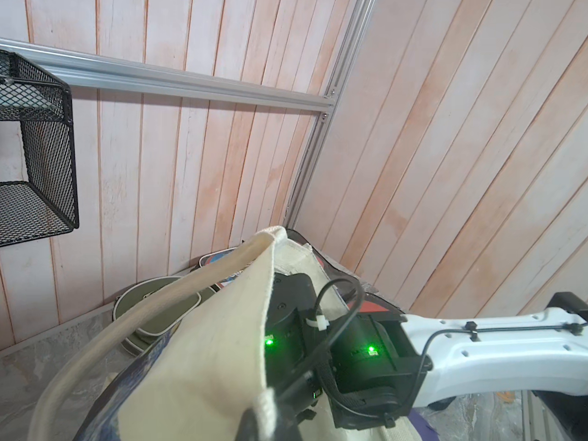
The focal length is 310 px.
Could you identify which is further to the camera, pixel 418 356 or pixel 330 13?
pixel 330 13

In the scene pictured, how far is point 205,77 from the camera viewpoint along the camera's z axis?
51.8 centimetres

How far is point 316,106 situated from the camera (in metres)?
0.796

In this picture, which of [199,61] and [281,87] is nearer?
[199,61]

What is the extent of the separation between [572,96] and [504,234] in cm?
26.8

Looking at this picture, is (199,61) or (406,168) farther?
(406,168)

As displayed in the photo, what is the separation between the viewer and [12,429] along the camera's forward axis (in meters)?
0.330

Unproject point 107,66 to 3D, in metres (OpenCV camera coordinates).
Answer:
(-0.233, -0.179, 0.378)

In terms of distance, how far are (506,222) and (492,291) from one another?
0.161 metres

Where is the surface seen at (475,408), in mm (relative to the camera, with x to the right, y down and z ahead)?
(352, 347, 612)

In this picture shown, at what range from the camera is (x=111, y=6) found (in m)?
0.378

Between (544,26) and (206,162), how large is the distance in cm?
66.6

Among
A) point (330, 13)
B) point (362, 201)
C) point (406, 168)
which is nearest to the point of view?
point (330, 13)

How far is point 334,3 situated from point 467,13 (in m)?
0.270

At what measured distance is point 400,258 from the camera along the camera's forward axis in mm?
867

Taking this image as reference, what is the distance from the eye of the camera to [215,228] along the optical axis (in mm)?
718

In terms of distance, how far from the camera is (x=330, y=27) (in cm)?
75.4

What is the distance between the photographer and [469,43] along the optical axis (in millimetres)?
689

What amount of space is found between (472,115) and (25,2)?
0.771 m

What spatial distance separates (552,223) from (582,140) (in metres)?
0.153

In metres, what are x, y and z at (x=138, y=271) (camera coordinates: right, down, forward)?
(-0.307, 0.093, 0.573)

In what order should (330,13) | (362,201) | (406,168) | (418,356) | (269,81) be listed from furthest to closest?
(362,201) > (406,168) > (330,13) > (269,81) > (418,356)

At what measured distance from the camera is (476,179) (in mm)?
740
